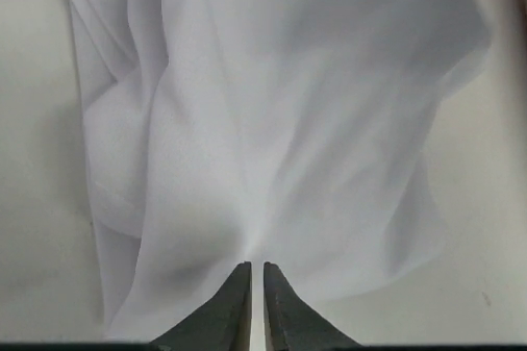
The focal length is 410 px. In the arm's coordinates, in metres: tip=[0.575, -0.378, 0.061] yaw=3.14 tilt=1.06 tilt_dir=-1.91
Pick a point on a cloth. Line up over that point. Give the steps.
Cloth: at (261, 101)
Where the gripper would land: (214, 274)
Gap right in the picture ≈ 0.022 m
Gap up in the picture ≈ 0.077 m
Picture right, in the arm's axes = (cos(yaw), sin(yaw)) = (cos(3.14), sin(3.14)) = (-1.000, 0.002)
Picture up, in the arm's axes = (-sin(yaw), cos(yaw)) = (-0.002, -1.000)
Move = gap right · picture right + gap up · picture up = 0.022 · (-1.000, 0.002) + 0.077 · (-0.002, -1.000) = (-0.022, -0.077) m
New position = tip + move = (0.575, -0.378) + (-0.022, -0.077) = (0.553, -0.455) m
Length of the move = √((-0.022)² + (-0.077)²) = 0.080 m
Already lined up (within 0.02 m)? 0.080 ≥ 0.02, so no
